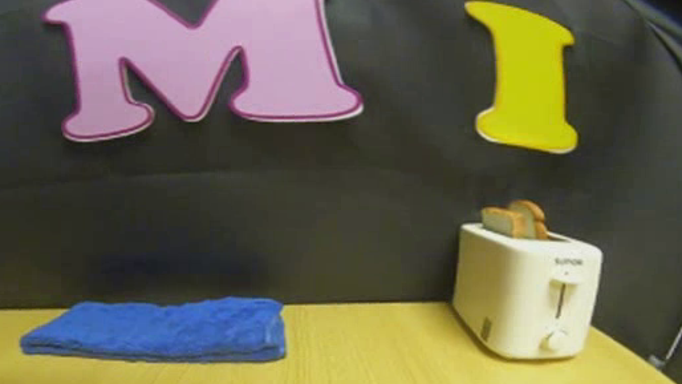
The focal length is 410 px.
- Which is further off, the point at (x=449, y=235) or the toaster located at (x=527, y=290)?
- the point at (x=449, y=235)
- Roughly how far is the toaster located at (x=527, y=290) from the point at (x=155, y=141) in the actual scene, in cm? Round it.
- 45 cm
- How far into the scene is the point at (x=255, y=97), counting from the camera, in cm? Round it.
- 44 cm
- the depth at the point at (x=414, y=304), in cm? Round it.
- 56 cm
